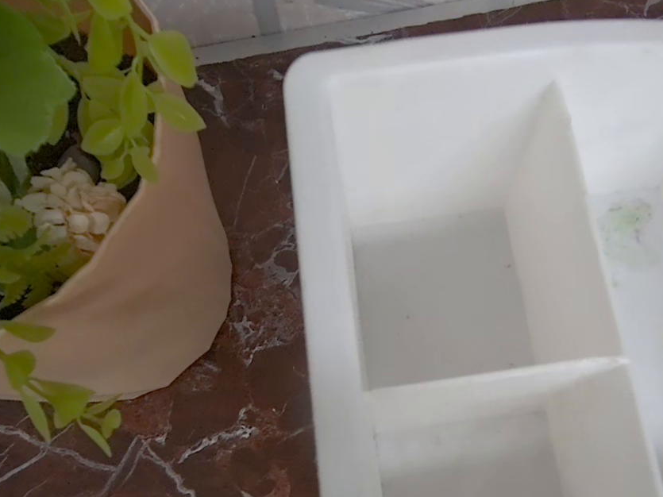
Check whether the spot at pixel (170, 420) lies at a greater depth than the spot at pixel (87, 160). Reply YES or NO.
YES

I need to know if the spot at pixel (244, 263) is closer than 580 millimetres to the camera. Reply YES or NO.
YES

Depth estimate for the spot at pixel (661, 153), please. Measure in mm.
153

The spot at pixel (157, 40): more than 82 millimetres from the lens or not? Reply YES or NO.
YES

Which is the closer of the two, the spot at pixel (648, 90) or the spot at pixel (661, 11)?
spot at pixel (648, 90)

